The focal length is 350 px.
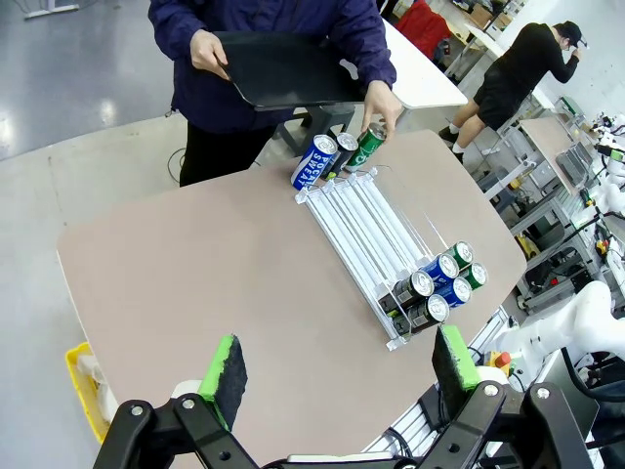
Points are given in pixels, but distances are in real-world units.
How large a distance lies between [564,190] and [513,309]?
95.0 centimetres

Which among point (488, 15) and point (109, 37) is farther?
point (488, 15)

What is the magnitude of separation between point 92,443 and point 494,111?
2.89 metres

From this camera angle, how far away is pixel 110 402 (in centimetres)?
101.6

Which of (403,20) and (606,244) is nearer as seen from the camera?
(606,244)

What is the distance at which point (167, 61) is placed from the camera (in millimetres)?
2077

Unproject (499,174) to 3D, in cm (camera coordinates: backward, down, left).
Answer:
(-239.5, -49.2, -141.9)

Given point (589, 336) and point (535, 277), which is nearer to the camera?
point (589, 336)

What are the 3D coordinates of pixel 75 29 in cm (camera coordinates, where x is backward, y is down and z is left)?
(-187.4, -156.2, 176.2)

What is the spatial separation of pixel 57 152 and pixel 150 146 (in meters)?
0.53

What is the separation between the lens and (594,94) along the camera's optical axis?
266.1 centimetres

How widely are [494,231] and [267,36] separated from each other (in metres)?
0.89

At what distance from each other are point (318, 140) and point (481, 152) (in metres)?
2.86

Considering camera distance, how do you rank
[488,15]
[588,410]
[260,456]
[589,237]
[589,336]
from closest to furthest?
[260,456] < [589,336] < [588,410] < [589,237] < [488,15]

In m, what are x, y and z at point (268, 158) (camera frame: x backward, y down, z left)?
(-2.023, -0.471, 0.257)

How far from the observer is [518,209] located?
2.71 meters

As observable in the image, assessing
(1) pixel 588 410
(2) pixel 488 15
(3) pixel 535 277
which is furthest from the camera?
(2) pixel 488 15

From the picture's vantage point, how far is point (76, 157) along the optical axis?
1494mm

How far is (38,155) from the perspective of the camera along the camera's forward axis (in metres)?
1.40

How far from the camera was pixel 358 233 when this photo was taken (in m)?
0.78

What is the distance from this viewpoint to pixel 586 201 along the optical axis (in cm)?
211.6

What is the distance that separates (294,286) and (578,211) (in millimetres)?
2343

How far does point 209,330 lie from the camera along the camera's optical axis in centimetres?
55.3
